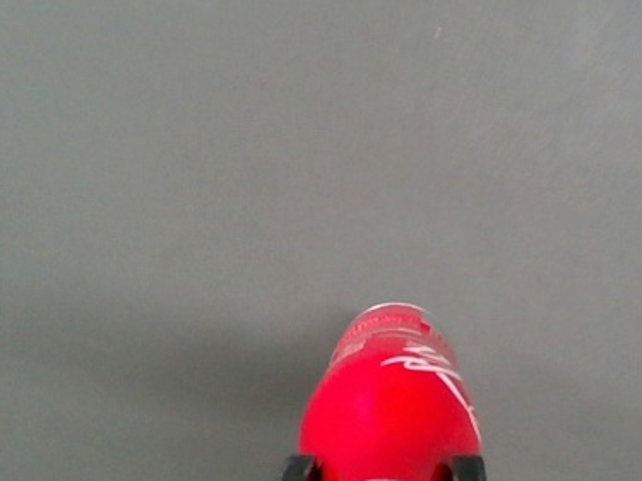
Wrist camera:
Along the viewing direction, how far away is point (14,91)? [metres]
0.362 m.
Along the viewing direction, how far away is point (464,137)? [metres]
0.334 m.
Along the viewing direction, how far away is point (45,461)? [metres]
0.374 m.
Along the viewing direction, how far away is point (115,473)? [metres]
0.370 m.
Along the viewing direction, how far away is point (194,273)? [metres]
0.357 m.
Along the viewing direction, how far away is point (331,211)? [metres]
0.345 m.
